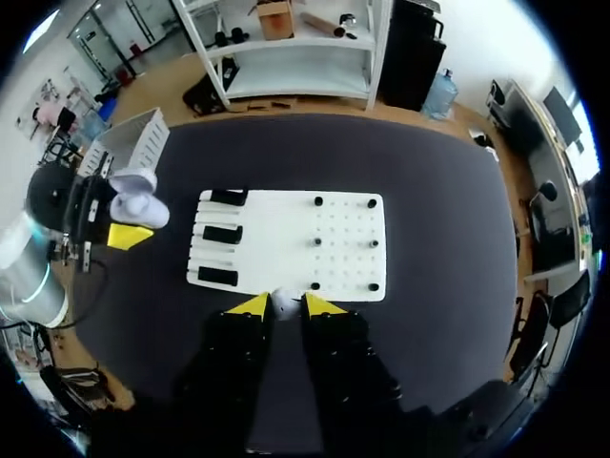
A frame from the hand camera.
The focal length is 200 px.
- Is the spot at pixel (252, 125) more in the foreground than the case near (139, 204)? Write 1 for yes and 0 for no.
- 0
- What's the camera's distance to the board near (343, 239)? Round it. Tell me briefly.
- The camera depth at the board near (343, 239) is 28 cm.
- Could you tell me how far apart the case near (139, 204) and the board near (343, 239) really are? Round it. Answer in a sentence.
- The 3D distance between the case near (139, 204) and the board near (343, 239) comes to 25 cm.
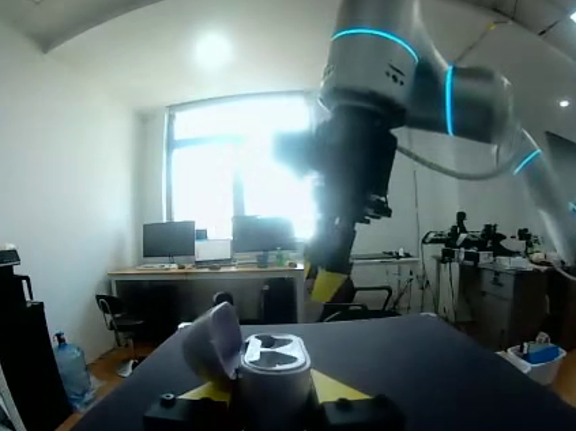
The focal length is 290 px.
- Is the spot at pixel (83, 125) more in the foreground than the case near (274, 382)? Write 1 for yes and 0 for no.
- 0
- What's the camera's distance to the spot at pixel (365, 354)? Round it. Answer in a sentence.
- The camera depth at the spot at pixel (365, 354) is 47 cm.
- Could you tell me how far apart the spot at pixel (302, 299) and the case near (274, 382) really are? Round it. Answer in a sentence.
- The 3D distance between the spot at pixel (302, 299) and the case near (274, 382) comes to 224 cm.
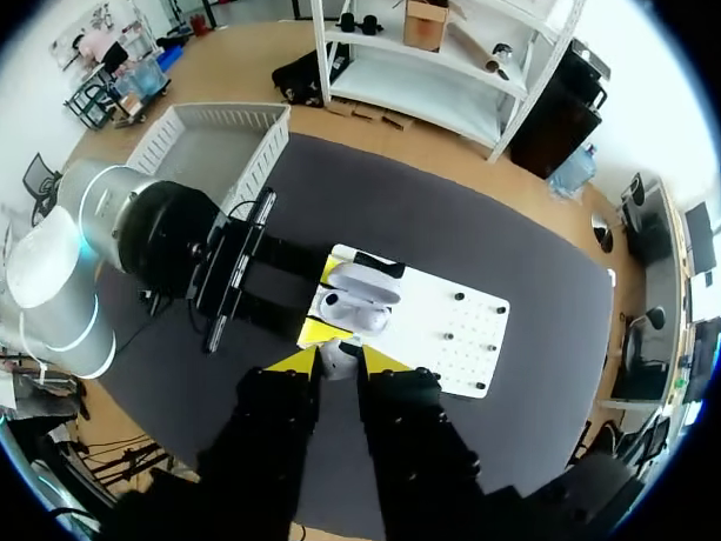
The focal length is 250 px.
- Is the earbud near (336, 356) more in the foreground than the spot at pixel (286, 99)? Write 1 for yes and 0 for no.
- 1
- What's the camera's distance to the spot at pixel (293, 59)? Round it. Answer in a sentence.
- The camera depth at the spot at pixel (293, 59) is 153 cm.
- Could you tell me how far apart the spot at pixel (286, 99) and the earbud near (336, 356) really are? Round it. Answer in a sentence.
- The 3D distance between the spot at pixel (286, 99) and the earbud near (336, 356) comes to 180 cm.
